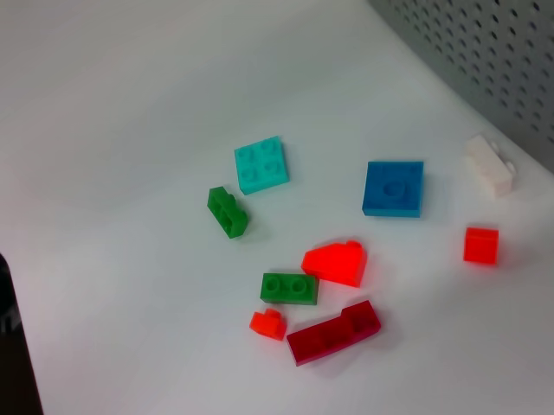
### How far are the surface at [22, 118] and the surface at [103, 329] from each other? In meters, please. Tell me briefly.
It comes to 0.218 m.

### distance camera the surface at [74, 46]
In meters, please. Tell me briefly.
The depth is 0.466 m.

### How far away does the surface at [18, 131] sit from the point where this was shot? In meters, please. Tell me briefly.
0.443 m or so.

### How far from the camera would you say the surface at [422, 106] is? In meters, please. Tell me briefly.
I'd estimate 0.329 m.

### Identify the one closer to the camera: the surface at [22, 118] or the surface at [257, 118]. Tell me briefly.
The surface at [257, 118].

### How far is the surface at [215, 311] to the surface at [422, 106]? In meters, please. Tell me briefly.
Roughly 0.180 m.

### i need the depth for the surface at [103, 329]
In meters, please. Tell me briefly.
I'd estimate 0.337 m.

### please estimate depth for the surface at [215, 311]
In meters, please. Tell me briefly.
Around 0.317 m.

